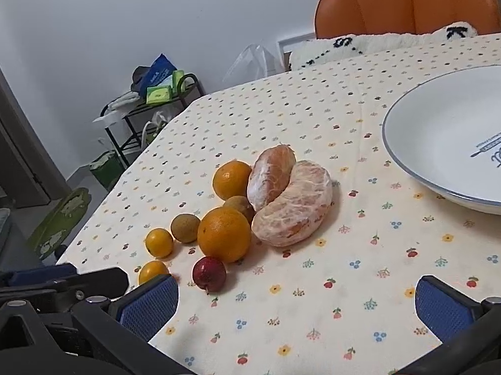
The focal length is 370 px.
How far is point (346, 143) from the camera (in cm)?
36.5
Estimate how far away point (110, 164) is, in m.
2.108
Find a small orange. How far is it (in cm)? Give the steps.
Pixel: (224, 231)
Opposite edges: (199, 224), (250, 243)
Apparent size = √((250 − 199)² + (243 − 224)²) = 54 px
Real size ≈ 4.0 cm
Depth = focal length × real size ÷ apparent size = 370 × 4.0 ÷ 54 = 27.4 cm
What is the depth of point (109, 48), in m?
1.964
